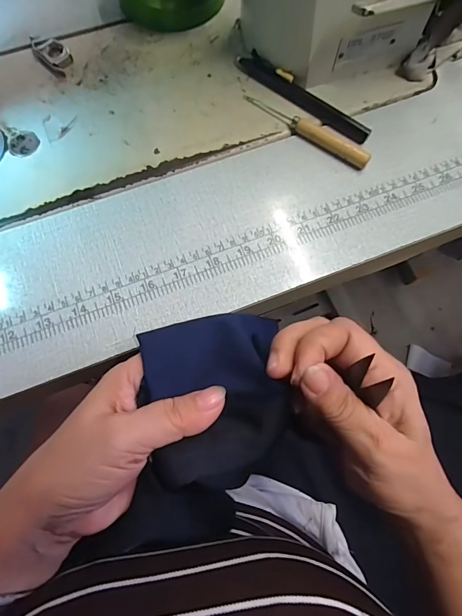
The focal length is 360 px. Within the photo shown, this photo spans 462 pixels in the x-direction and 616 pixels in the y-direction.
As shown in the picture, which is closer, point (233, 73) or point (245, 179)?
point (245, 179)

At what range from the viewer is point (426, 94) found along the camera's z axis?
0.325m

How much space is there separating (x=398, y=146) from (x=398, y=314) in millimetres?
849

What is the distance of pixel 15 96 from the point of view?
0.317 metres

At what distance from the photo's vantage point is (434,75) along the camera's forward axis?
1.080 ft

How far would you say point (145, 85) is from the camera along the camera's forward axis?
323 mm

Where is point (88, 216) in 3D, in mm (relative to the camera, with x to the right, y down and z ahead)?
(-111, -71, 284)

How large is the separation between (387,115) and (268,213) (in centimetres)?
14.4

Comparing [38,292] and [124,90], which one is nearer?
[38,292]

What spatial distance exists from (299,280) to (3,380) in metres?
0.217

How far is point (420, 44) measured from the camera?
1.059 feet

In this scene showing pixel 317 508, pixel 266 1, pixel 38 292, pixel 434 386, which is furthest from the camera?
pixel 434 386

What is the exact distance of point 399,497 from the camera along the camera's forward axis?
179 mm

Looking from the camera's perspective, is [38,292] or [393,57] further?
[393,57]

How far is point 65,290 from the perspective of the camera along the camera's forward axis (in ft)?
0.869

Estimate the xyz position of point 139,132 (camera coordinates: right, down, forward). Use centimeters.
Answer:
(-7.7, -14.7, 30.7)

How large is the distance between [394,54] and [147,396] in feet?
1.166

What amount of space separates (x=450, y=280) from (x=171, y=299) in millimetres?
1036

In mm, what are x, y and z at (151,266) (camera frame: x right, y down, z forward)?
(-59, -31, 272)

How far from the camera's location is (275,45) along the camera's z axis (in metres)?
0.303

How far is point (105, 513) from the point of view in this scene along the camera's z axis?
187mm

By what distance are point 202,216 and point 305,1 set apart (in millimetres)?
174

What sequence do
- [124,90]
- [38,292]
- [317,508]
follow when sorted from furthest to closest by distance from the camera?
[317,508]
[124,90]
[38,292]
